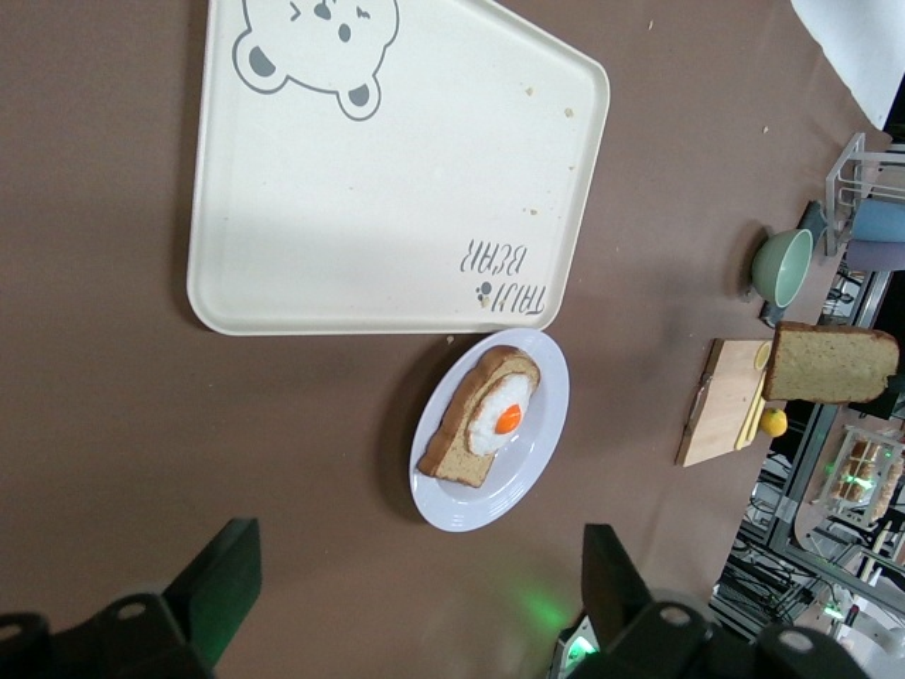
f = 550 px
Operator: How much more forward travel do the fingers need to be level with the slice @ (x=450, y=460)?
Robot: 32.6 centimetres
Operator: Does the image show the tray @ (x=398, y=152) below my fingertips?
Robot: No
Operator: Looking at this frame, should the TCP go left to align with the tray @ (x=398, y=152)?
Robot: Yes
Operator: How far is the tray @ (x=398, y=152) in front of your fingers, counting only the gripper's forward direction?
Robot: 26.5 centimetres
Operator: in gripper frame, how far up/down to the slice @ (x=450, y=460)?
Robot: 7.0 centimetres down
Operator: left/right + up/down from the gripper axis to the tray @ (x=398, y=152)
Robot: 3.5 centimetres to the left; 18.6 centimetres up
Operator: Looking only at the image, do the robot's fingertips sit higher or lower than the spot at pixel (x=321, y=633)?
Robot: Higher
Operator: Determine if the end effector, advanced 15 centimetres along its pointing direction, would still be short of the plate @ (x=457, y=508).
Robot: Yes
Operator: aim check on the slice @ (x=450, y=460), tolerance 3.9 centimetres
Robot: No
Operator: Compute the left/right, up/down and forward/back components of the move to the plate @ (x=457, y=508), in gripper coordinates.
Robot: 1.0 centimetres to the right; 13.6 centimetres down; 37.9 centimetres forward
